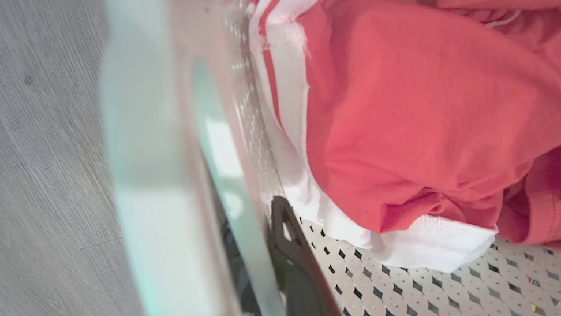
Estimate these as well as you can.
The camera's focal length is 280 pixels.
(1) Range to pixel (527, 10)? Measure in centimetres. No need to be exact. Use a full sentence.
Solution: Pixel (527, 10) sits 12 cm from the camera.
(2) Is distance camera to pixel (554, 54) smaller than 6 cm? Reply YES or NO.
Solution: NO
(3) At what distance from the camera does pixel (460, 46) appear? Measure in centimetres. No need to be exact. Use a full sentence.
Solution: The distance between the lens and pixel (460, 46) is 12 cm.
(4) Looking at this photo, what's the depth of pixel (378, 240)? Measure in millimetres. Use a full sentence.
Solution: In this image, the depth of pixel (378, 240) is roughly 167 mm.
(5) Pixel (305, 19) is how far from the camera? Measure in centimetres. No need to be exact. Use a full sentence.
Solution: The depth of pixel (305, 19) is 12 cm.
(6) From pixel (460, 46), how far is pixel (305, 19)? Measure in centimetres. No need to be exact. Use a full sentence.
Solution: Going straight from pixel (460, 46) to pixel (305, 19) covers 6 cm.
